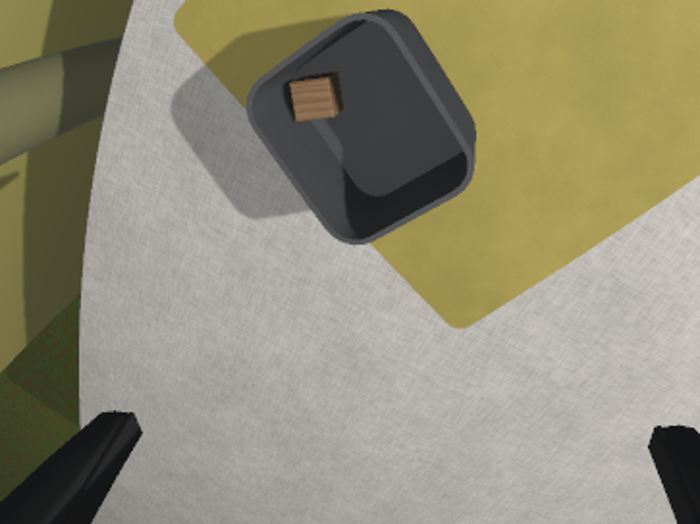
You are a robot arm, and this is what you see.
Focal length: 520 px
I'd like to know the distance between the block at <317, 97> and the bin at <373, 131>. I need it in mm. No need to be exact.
around 41mm
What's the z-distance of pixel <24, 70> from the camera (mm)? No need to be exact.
around 427mm
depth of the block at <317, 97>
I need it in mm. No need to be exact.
around 263mm
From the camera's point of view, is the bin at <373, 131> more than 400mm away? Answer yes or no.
no
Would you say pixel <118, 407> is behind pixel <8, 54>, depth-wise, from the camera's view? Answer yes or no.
no
